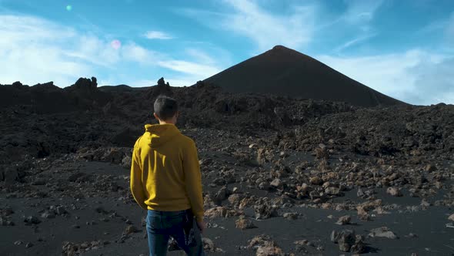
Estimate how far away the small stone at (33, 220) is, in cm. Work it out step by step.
Opposite edges: (23, 220), (40, 220)
Actual size: about 20.2 cm
Size in pixels = 40 - 23 = 17 px
Focal length: about 420 px
Depth = focal length * actual size / size in pixels = 420 * 20.2 / 17 = 499.1 cm
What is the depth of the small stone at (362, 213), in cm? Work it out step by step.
Opposite edges: (357, 206), (368, 220)
Actual size: about 18.3 cm
Size in pixels = sqrt((368 - 357)^2 + (220 - 206)^2) = 18 px
Depth = focal length * actual size / size in pixels = 420 * 18.3 / 18 = 427.0 cm
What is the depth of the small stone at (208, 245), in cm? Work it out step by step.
Opposite edges: (203, 247), (216, 247)
Actual size: about 10.4 cm
Size in pixels = 216 - 203 = 13 px
Depth = focal length * actual size / size in pixels = 420 * 10.4 / 13 = 336.0 cm
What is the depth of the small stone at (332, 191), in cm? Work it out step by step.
Opposite edges: (324, 191), (340, 192)
Actual size: about 24.2 cm
Size in pixels = sqrt((340 - 324)^2 + (192 - 191)^2) = 16 px
Depth = focal length * actual size / size in pixels = 420 * 24.2 / 16 = 635.2 cm
